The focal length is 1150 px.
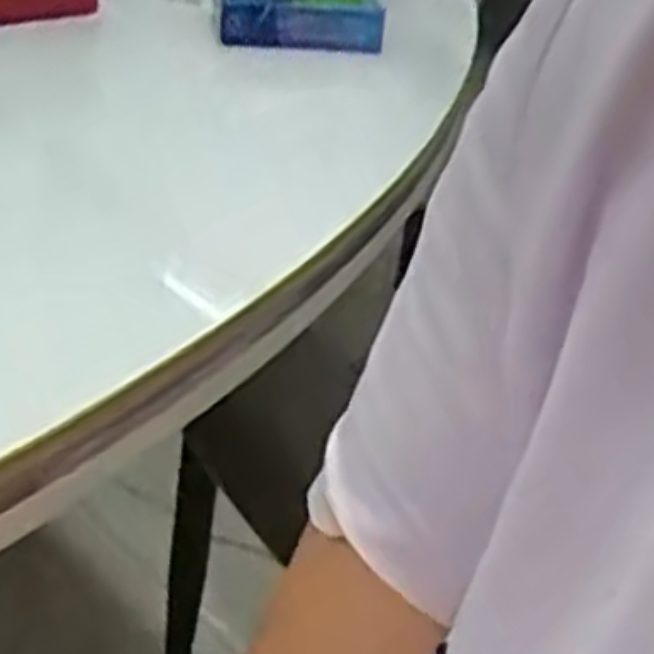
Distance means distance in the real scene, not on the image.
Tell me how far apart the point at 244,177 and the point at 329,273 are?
337mm

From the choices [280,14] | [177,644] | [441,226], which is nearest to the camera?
[441,226]

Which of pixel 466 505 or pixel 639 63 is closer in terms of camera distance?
pixel 639 63

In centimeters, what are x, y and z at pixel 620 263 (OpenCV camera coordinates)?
(5.7, -1.2, 22.0)

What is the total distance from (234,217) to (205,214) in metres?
0.021

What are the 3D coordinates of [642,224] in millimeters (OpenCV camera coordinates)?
(61, -20, 219)

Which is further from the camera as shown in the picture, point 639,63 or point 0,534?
point 0,534

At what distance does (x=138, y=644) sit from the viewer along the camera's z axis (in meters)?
1.232

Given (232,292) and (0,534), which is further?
(232,292)

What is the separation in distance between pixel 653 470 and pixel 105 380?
2.624 feet

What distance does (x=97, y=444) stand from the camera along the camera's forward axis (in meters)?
0.359

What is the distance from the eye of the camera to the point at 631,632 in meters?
0.207

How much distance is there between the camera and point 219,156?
30.02 inches

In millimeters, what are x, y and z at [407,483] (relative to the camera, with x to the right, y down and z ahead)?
(18, 36, 262)

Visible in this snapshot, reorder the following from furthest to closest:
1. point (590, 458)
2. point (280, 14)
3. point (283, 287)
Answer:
1. point (280, 14)
2. point (283, 287)
3. point (590, 458)

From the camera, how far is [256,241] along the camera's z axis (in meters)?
0.812

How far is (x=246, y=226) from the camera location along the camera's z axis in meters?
0.797

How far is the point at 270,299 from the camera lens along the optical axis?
1.380ft

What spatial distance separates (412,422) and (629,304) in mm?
66

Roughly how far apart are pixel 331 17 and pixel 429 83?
0.232 metres

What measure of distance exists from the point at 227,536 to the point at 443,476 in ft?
3.191

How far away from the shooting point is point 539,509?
22.3 centimetres

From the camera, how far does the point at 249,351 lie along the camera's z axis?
0.421 m
